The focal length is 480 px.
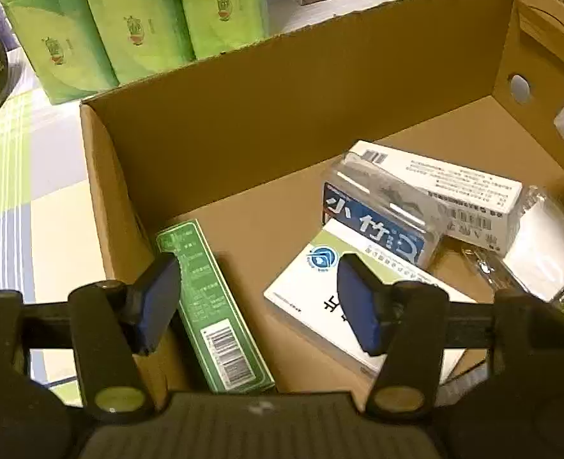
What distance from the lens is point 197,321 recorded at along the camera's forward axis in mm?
248

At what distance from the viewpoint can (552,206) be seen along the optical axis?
0.915 ft

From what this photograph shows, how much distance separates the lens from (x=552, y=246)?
272mm

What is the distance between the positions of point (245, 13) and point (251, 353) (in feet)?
1.08

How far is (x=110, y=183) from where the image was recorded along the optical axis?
0.23 m

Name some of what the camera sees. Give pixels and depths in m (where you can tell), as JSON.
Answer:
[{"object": "clear packet", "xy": [544, 252]}, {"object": "green carton", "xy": [216, 302], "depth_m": 0.254}, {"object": "white medicine box", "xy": [334, 302]}, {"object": "open cardboard box", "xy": [301, 99], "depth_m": 0.312}, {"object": "blue-labelled pack", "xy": [379, 214], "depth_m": 0.284}]

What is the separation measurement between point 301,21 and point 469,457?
509mm

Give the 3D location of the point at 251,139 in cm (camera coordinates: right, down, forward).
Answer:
(-2.1, -6.1, 32.0)

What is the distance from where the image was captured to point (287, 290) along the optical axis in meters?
0.29

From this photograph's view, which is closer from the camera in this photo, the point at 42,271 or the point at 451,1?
the point at 451,1

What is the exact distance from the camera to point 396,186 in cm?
28.8

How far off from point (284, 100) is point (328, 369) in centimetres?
17.3

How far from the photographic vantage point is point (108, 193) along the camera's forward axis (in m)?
0.22

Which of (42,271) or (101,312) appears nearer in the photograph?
(101,312)

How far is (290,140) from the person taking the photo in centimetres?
33.8

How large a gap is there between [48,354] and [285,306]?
6.55 inches

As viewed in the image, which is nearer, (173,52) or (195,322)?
(195,322)

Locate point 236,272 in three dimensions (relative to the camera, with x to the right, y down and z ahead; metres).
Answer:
(-0.031, 0.030, 0.325)
